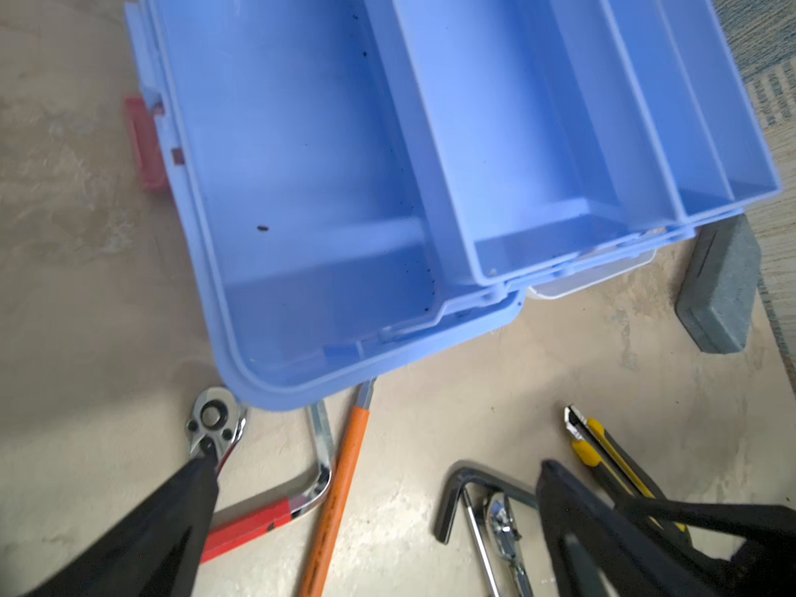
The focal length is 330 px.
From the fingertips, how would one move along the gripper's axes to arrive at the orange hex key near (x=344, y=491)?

left by 15 mm, down by 88 mm, forward by 56 mm

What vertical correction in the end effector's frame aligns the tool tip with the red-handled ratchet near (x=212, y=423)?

down by 35 mm

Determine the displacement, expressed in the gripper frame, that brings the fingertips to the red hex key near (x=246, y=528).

left by 61 mm, down by 83 mm, forward by 36 mm

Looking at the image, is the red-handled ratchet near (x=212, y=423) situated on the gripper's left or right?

left

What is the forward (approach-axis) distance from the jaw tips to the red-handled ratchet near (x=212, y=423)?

approx. 53 mm

